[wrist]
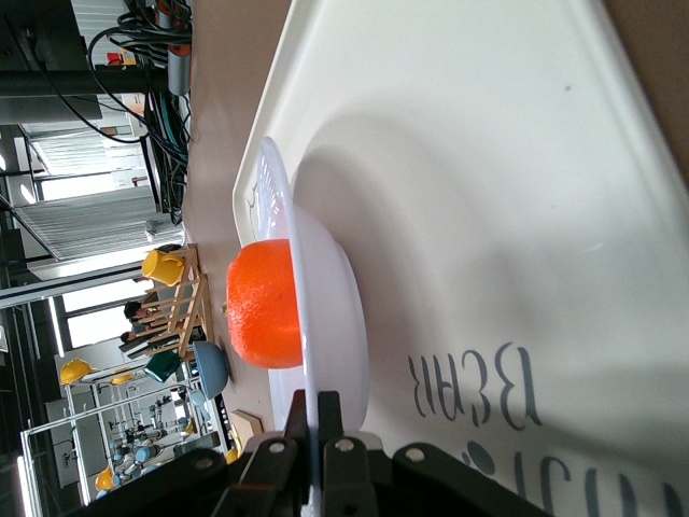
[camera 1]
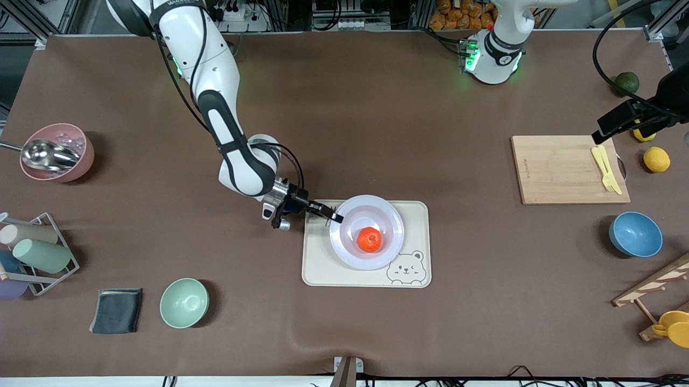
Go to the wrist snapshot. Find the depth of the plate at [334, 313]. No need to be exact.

About 6 inches.

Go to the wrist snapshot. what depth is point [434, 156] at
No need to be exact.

About 6 inches.

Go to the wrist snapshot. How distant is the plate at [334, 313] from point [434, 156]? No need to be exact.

About 3 inches.

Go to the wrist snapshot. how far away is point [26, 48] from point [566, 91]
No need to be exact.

About 33 inches.

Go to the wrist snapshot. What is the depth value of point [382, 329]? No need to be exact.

About 9 inches.

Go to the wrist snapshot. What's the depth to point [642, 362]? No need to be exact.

About 4 inches.

